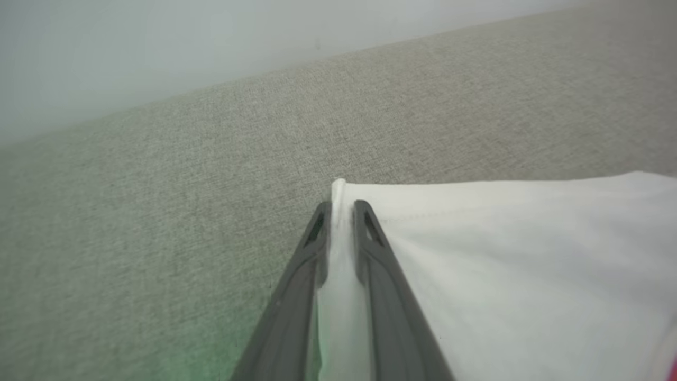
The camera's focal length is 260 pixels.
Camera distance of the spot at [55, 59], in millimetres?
193 millimetres.
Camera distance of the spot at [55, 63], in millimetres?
195 millimetres.
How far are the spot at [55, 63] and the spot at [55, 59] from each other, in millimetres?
Straight line: 4 millimetres.
